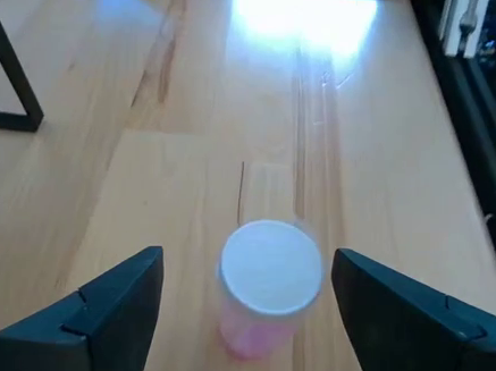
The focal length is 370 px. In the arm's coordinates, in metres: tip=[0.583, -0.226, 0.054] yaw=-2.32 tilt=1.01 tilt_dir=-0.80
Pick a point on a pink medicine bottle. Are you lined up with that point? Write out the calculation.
Pink medicine bottle: at (269, 275)
Where the gripper would land if lowered straight down: (249, 268)
Gap right in the image ≈ 0.003 m
Gap up in the image ≈ -0.009 m
Image right, in the arm's axes = (cos(yaw), sin(yaw)) = (cos(-2.32), sin(-2.32)) = (-0.681, -0.732)
Image up, in the arm's axes = (-sin(yaw), cos(yaw)) = (0.732, -0.681)
Move = gap right * image right + gap up * image up = 0.003 * (-0.681, -0.732) + (-0.009) * (0.732, -0.681) = (-0.009, 0.004) m
Goal = tip + move = (0.583, -0.226) + (-0.009, 0.004) = (0.574, -0.222) m
Distance to move = sqrt((-0.009)^2 + 0.004^2) = 0.010 m
Lined up (within 0.02 m)? 0.010 < 0.02, so yes
